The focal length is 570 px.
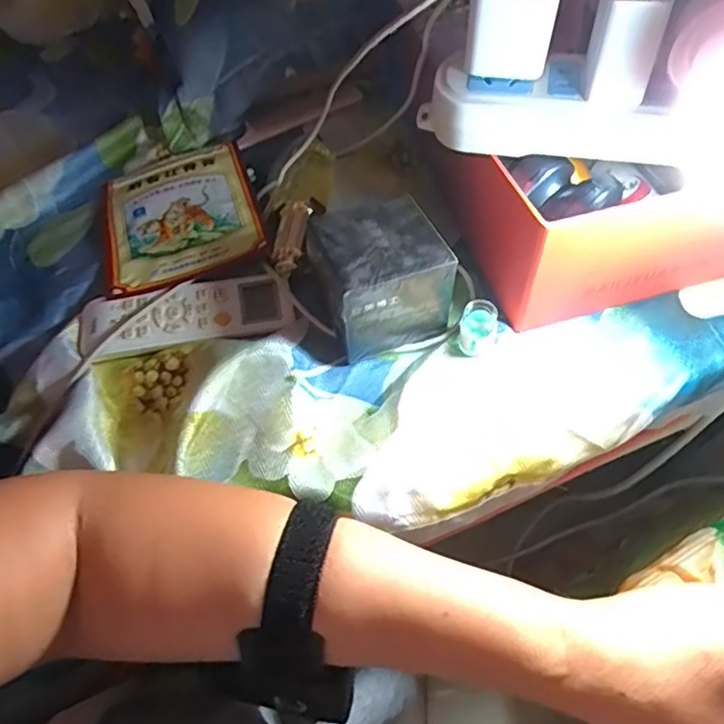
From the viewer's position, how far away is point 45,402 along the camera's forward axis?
1.099 ft

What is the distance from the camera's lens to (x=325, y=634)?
243 millimetres

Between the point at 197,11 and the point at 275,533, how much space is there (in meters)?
0.407

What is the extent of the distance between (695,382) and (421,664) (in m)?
0.233

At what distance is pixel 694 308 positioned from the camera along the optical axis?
36.9 centimetres

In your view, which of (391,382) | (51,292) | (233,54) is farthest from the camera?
(233,54)

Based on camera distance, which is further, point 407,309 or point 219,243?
point 219,243

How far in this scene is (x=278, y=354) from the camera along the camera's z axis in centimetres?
33.2

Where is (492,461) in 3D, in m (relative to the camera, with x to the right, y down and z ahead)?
(0.076, 0.057, 0.327)

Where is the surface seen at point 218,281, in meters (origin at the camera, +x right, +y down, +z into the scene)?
(-0.095, -0.053, 0.377)

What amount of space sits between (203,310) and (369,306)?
11.4 centimetres

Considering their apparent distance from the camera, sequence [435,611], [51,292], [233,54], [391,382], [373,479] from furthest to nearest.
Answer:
[233,54] → [51,292] → [391,382] → [373,479] → [435,611]

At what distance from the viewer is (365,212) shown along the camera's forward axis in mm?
338

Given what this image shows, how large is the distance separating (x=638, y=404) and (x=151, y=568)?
0.916ft

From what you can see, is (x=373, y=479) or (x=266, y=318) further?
(x=266, y=318)

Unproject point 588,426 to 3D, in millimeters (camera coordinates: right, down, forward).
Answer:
(135, 38, 338)

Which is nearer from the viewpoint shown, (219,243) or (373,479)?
(373,479)

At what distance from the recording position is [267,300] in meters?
0.368

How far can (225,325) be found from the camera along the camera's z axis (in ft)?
1.177

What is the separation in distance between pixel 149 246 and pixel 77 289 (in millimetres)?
56

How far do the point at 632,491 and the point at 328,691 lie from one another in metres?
0.505

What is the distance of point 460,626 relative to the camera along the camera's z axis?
231 millimetres

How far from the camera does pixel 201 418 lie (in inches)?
12.40
